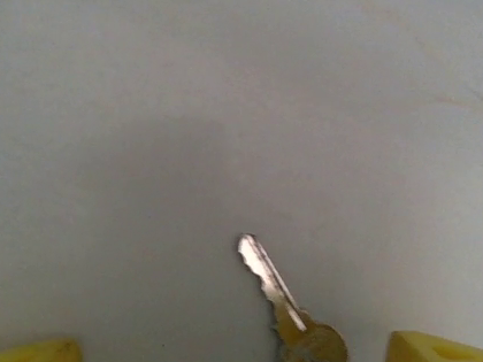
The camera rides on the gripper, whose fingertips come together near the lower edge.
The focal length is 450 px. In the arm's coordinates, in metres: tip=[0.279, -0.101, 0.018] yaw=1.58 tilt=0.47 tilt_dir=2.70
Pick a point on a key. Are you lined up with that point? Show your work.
Key: pixel (312, 343)
Where the gripper would land: (229, 351)
Gap right in the image ≈ 0.017 m
Gap up in the image ≈ 0.002 m
Image right, in the arm's axes = (cos(yaw), sin(yaw)) = (cos(1.58), sin(1.58)) = (-0.009, 1.000)
Image up, in the arm's axes = (-sin(yaw), cos(yaw)) = (-1.000, -0.009)
Move = gap right * image right + gap up * image up = 0.017 * (-0.009, 1.000) + 0.002 * (-1.000, -0.009) = (-0.002, 0.017) m
New position = tip + move = (0.279, -0.101) + (-0.002, 0.017) = (0.277, -0.084) m
Distance to move = sqrt((-0.002)^2 + 0.017^2) = 0.017 m
Lined up (within 0.02 m)? 0.017 < 0.02, so yes
